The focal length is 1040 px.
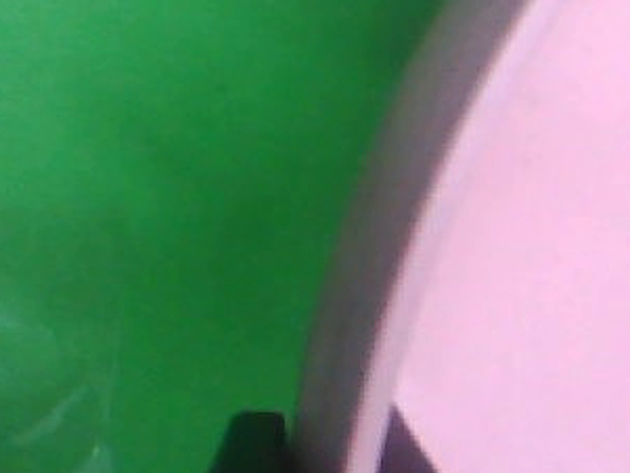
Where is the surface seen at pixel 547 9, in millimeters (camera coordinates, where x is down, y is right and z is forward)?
(-19, 20, 88)

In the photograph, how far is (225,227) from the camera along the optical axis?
23.3 cm

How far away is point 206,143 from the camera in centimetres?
22.4

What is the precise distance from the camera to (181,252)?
22.8 cm

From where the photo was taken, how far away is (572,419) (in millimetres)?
136

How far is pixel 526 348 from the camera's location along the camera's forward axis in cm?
12.7

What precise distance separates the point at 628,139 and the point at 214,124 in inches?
4.57

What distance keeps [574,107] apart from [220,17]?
0.379 ft

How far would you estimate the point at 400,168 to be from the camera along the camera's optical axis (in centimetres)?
9.5

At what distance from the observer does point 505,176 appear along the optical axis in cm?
11.6

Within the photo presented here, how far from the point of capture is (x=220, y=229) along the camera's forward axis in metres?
0.23

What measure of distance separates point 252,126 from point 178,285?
3.9cm

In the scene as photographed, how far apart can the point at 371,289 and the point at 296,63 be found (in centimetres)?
14.6

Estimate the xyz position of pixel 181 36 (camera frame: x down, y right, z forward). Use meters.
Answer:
(-0.041, -0.027, 0.213)

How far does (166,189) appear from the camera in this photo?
0.22m

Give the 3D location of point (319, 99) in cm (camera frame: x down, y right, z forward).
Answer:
(-3.1, 0.1, 23.9)
